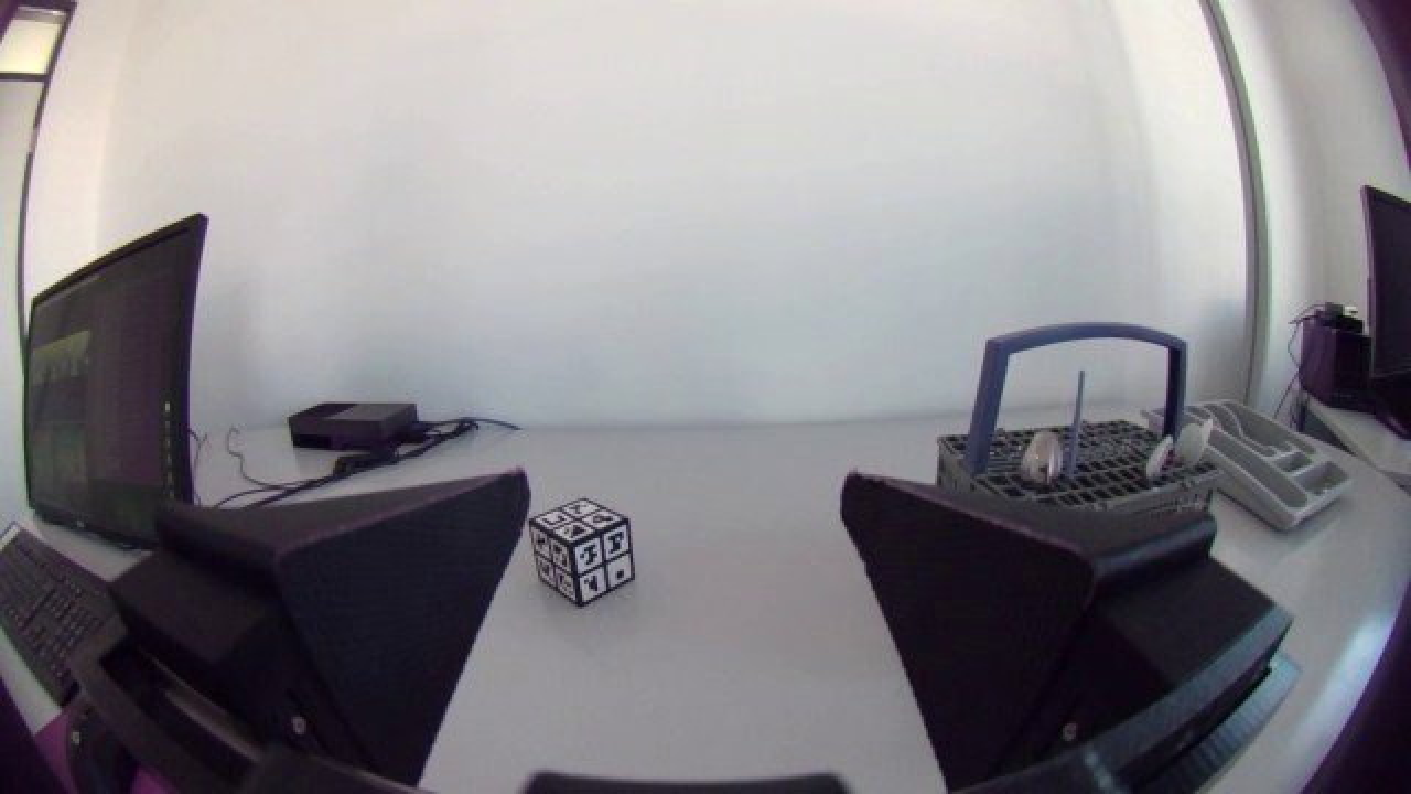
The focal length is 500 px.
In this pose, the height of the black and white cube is 6 cm.
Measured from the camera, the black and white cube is 35 cm away.
